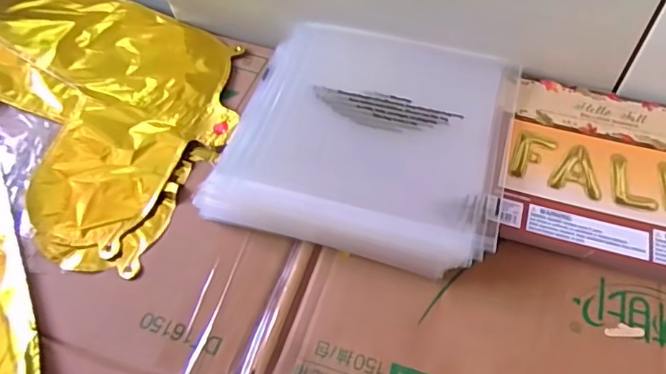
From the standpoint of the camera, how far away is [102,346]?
41.0 centimetres

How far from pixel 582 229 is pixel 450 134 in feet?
0.43

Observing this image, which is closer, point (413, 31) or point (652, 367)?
point (652, 367)

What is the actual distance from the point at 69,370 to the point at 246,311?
126mm

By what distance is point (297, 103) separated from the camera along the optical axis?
0.48 meters

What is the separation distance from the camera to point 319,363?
0.39 meters

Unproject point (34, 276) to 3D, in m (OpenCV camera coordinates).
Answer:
(-0.232, 0.069, 0.440)

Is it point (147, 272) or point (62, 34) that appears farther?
point (62, 34)

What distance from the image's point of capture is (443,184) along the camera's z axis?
42.6 cm

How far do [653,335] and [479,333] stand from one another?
0.411ft

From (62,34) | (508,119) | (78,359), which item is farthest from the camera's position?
(62,34)

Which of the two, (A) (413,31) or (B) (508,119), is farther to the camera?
(A) (413,31)

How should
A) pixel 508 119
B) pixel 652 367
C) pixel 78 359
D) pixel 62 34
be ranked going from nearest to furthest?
pixel 652 367, pixel 78 359, pixel 508 119, pixel 62 34

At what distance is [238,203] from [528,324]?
23.9 centimetres

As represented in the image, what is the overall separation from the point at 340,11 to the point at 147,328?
0.38m

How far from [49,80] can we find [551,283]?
51.3cm

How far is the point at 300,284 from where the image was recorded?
0.42m

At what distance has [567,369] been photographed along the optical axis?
0.37m

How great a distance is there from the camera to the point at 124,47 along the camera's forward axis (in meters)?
0.56

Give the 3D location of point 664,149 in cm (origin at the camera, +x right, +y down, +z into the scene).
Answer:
(28.3, -3.2, 43.2)

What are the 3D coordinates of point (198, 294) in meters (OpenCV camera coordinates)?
(-0.102, 0.082, 0.424)

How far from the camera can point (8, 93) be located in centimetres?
54.3

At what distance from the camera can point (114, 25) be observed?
601 millimetres
